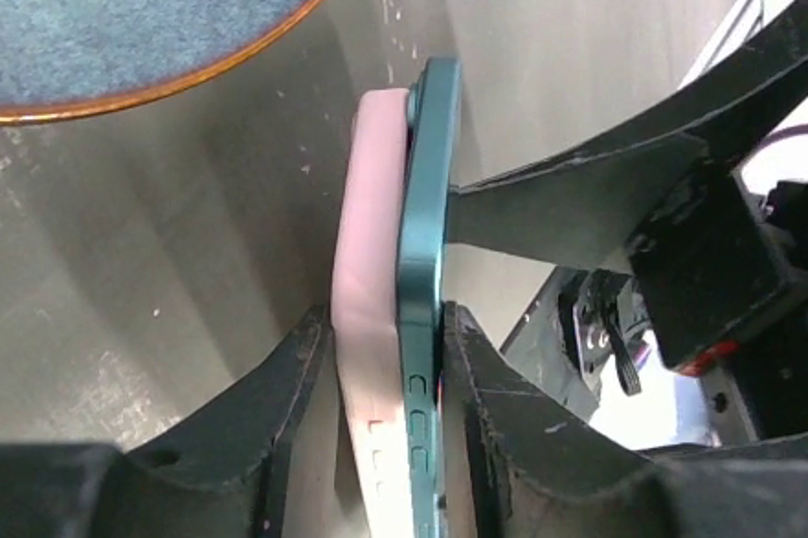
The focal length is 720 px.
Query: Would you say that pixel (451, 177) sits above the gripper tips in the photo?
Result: Yes.
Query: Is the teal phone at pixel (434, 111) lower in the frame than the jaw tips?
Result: No.
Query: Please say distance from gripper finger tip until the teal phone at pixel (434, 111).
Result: Approximately 1.7 inches.
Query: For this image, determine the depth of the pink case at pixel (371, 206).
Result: Roughly 5.2 inches.
